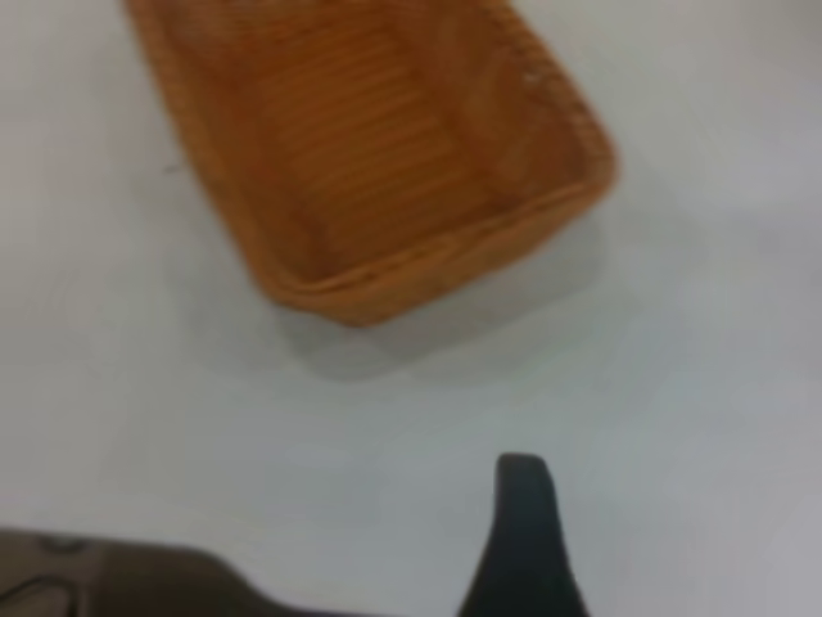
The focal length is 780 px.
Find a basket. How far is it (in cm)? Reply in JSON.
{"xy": [387, 148], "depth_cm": 49.9}
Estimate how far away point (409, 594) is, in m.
0.39
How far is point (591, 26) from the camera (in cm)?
54.6
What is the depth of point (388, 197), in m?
0.48
